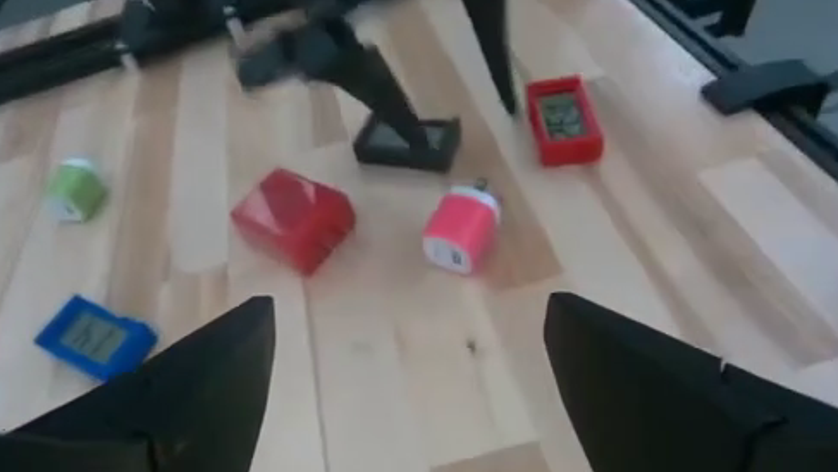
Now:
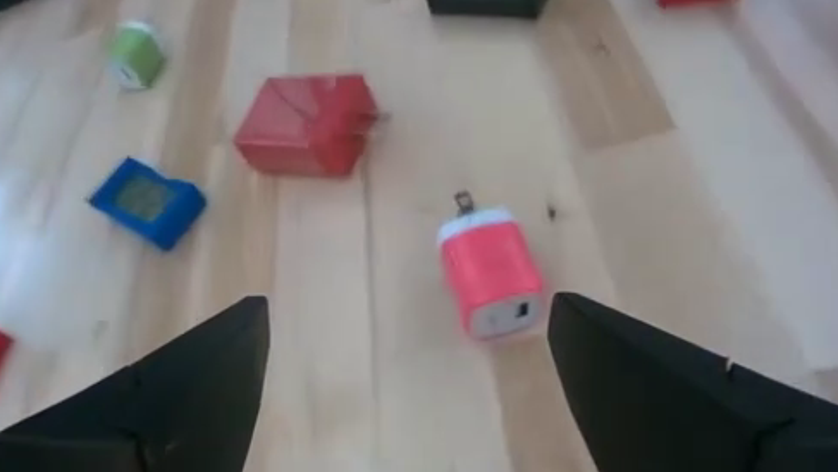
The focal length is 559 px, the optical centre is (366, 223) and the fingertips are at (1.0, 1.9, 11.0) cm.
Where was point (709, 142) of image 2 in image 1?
[589, 284]
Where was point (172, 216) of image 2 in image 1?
[126, 355]
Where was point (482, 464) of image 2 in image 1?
out of view
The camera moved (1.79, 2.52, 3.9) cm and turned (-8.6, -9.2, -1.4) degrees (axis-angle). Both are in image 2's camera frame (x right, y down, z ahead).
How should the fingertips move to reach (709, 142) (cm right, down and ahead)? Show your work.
Same point in image 1: (589, 284)
Lens distortion: small
Without the rotation = (589, 284) rotated by (8.6, 9.2, 1.4) degrees = (699, 208)
Shift in y = 208 − 142 = 66 px
Pixels from centre = 208 − 223 = -15 px
Depth = (focal length × move down − pixels from centre × move ahead) / shift = (559 × 2.52 − (-15) × 3.9) / 66 = (1408.68 − (-58.5)) / 66 = 1467.18 / 66 = 22.2 cm
Right of the camera = (x − centre x) × depth / focal length = (709 − 366) × 22.2 / 559 = 13.6 cm
Down from the camera = (y − centre y) × depth / focal length = (142 − 223) × 22.2 / 559 = -3.2 cm
Offset = (right, down, depth) − fingertips = (13.6, -3.2, 22.2) − (1.0, 1.9, 11.0) = (12.6, -5.1, 11.2) cm
Between the fingers? no
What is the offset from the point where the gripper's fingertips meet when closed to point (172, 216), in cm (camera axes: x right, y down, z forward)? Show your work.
Same point in image 1: (126, 355)
Lens distortion: small
Without the rotation = (126, 355) rotated by (8.6, 9.2, 1.4) degrees = (228, 260)
Shift in x = 228 − 172 = 56 px
Pixels from centre = 228 − 366 = -138 px
Depth = (focal length × move right − pixels from centre × move ahead) / shift = (559 × 1.79 − (-138) × 3.9) / 56 = (1000.61 − (-538.2)) / 56 = 1538.81 / 56 = 27.5 cm
Right of the camera = (x − centre x) × depth / focal length = (172 − 366) × 27.5 / 559 = -9.5 cm
Down from the camera = (y − centre y) × depth / focal length = (216 − 223) × 27.5 / 559 = -0.3 cm
Offset = (right, down, depth) − fingertips = (-9.5, -0.3, 27.5) − (1.0, 1.9, 11.0) = (-10.5, -2.2, 16.5) cm
Between the fingers? no
